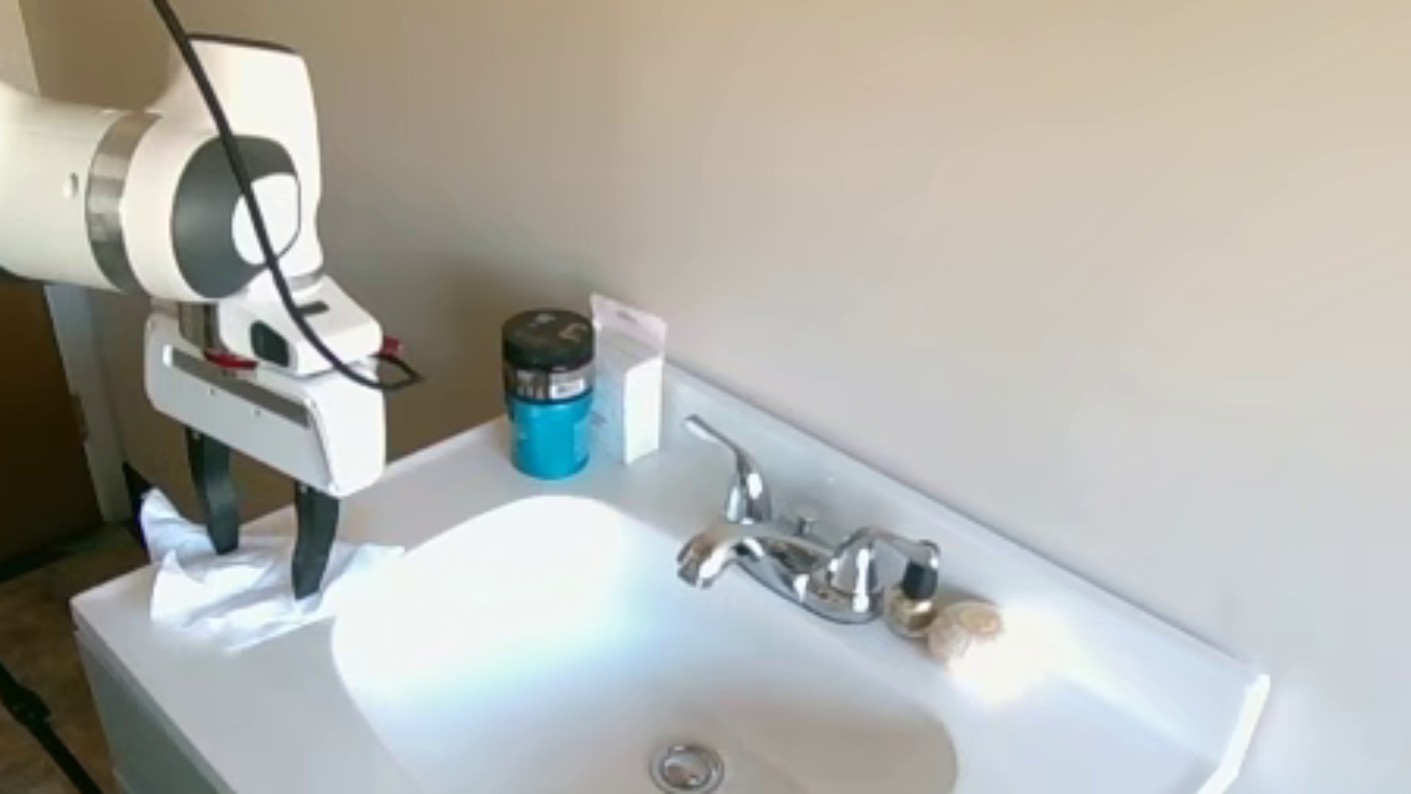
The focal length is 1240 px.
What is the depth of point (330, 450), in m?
0.733
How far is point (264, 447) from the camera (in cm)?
77.9
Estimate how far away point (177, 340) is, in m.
0.801
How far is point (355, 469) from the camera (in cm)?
74.8
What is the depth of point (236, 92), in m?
0.660
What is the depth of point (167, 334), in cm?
80.5
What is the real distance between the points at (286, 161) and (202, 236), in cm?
7.8
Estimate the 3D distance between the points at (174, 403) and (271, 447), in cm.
10.1
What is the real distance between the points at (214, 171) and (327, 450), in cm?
18.1
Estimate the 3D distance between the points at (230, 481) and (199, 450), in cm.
3.0
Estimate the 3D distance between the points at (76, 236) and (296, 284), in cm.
14.0
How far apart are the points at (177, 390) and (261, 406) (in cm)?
9.0
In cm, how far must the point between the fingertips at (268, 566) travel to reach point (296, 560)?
5.3
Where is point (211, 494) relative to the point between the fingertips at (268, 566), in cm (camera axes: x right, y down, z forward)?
-3.7, -5.0, -0.6
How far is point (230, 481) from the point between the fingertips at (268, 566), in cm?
6.4
